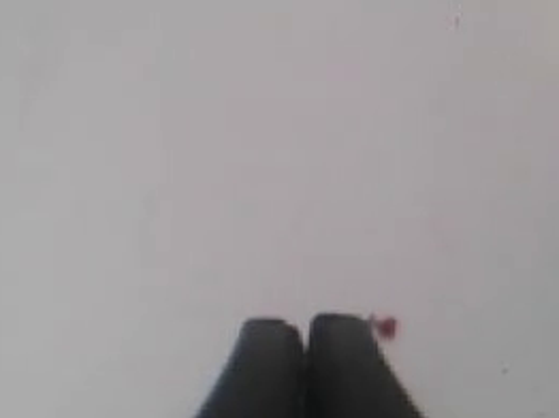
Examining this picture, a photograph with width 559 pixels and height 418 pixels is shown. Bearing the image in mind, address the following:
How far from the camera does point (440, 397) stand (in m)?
0.311

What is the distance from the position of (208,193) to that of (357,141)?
5.1 cm

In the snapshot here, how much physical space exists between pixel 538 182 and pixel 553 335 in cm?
4.6

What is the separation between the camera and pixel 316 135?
1.098 ft

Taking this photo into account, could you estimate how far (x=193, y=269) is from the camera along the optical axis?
33.2cm

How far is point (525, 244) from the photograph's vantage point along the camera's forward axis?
12.50 inches

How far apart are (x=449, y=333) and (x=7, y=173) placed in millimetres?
150

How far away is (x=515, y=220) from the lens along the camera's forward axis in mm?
319

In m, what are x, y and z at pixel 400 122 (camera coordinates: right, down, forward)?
(0.038, -0.027, 0.330)

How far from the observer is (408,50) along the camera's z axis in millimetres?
335

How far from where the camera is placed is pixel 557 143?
321 millimetres

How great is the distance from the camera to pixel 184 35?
13.74 inches

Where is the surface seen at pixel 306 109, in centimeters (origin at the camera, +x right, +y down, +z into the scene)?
(0.9, -3.2, 33.7)

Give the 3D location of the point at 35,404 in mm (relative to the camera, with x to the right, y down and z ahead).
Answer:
(-74, 59, 330)

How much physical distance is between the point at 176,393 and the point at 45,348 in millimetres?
44

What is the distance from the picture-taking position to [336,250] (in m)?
0.325

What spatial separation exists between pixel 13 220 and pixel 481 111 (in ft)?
0.503

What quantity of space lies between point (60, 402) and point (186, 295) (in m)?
0.049
